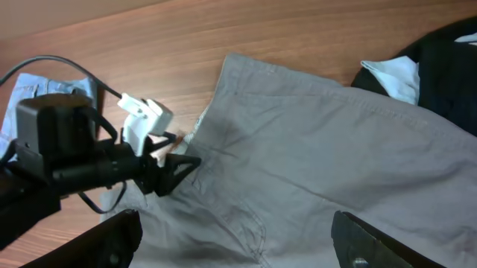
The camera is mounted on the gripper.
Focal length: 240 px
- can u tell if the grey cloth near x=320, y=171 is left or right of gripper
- Right.
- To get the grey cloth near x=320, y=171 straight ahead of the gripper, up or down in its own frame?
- Down.
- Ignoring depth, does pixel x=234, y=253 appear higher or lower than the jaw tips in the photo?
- Lower.
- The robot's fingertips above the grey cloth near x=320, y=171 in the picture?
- No.
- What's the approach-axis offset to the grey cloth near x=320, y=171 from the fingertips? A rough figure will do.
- About 250 millimetres.
